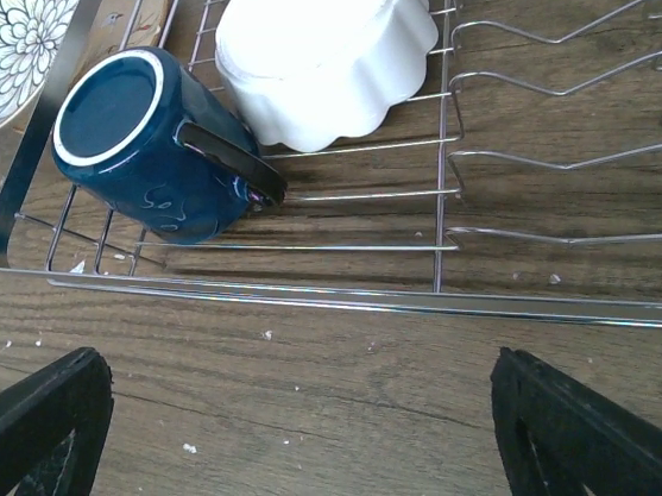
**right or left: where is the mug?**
left

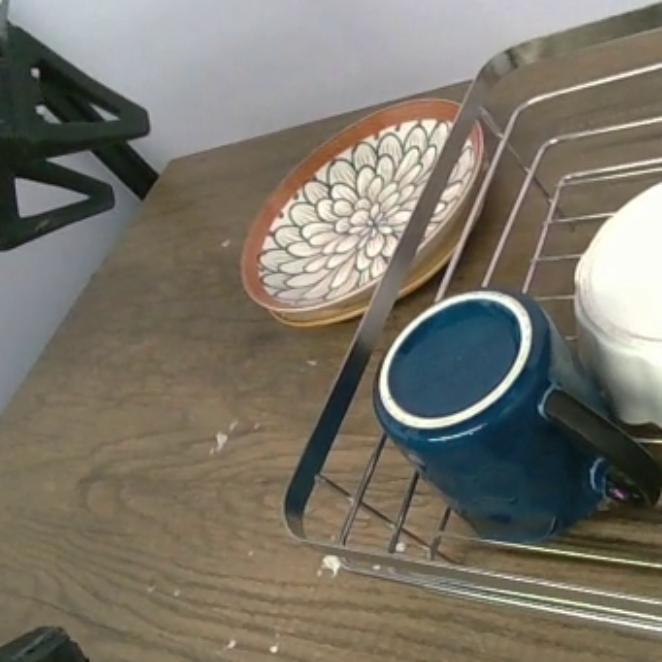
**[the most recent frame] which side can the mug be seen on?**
right

